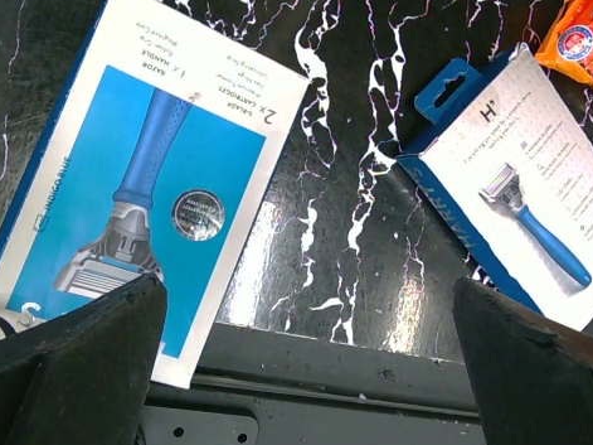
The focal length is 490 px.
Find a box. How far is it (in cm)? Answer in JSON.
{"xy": [150, 168], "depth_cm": 25.9}
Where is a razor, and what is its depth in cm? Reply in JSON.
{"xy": [502, 190], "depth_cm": 32.8}
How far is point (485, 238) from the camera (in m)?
0.330
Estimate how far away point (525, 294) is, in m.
0.349
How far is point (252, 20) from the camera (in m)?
0.303
